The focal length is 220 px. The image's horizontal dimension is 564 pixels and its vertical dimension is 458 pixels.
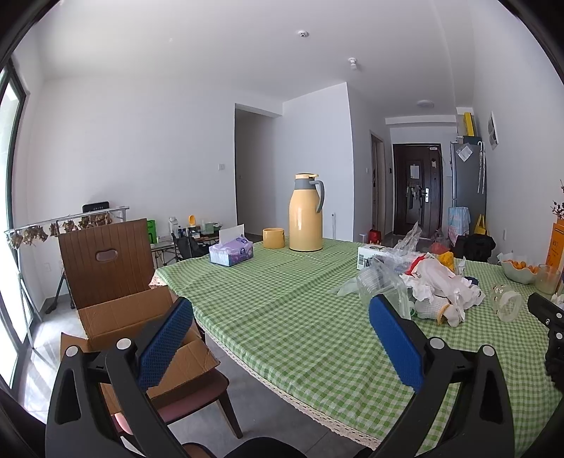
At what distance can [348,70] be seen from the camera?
227.4 centimetres

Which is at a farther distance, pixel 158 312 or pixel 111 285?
pixel 111 285

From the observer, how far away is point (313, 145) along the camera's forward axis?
3296 millimetres

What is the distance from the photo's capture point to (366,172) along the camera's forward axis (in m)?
3.27

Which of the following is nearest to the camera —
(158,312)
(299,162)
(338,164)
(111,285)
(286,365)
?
(286,365)

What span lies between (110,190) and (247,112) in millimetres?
3235

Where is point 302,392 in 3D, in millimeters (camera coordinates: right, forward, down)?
(30, 223, 198)

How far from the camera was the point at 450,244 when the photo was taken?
2254mm

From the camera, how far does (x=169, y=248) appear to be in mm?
2115

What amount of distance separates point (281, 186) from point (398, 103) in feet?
9.44

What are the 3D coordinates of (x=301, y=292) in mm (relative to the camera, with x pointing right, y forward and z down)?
(54, 511, 136)

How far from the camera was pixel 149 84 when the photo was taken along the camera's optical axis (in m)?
1.90

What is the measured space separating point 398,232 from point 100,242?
5.32 meters

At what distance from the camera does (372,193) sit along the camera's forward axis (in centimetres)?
360.4

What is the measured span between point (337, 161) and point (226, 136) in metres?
1.70

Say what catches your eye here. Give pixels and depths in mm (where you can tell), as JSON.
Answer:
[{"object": "open cardboard box", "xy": [138, 323], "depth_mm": 474}, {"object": "tipped glass jar", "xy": [506, 302]}]

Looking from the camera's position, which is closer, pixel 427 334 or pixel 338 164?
pixel 427 334

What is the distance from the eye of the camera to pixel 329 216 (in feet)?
10.97
